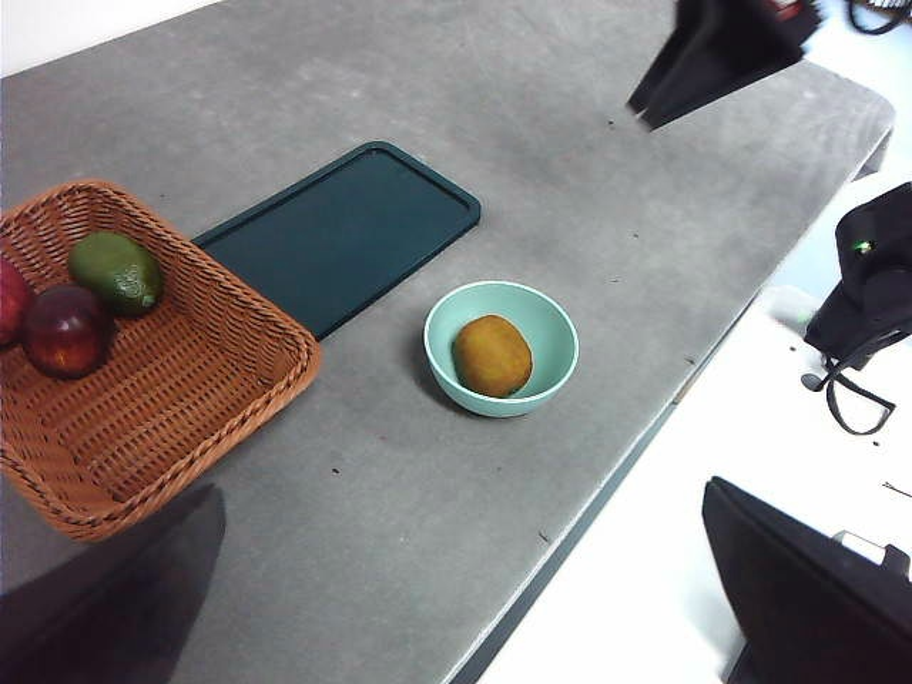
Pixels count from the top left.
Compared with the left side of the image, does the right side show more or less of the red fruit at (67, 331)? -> less
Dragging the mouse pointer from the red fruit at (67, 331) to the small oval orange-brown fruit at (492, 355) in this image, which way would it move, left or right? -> right
